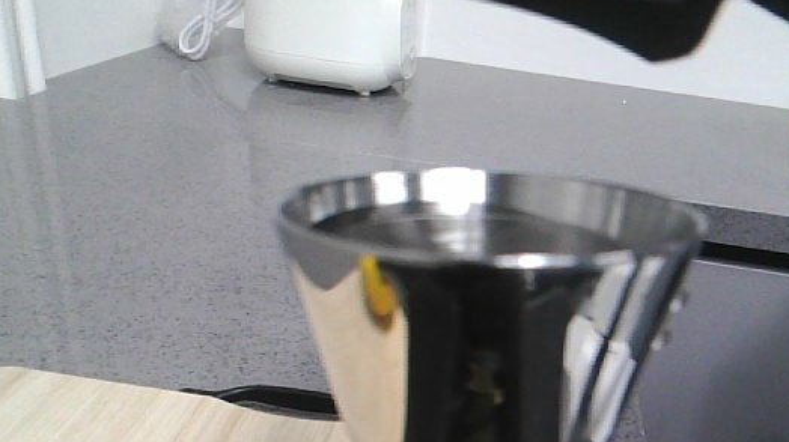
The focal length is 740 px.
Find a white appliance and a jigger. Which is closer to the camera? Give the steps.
White appliance: at (332, 36), depth ≈ 89.6 cm
Jigger: at (485, 426), depth ≈ 7.0 cm
Depths: 7.0 < 89.6
Answer: jigger
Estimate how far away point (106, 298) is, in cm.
44.1
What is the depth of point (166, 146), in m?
0.694
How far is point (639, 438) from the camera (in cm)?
38.5
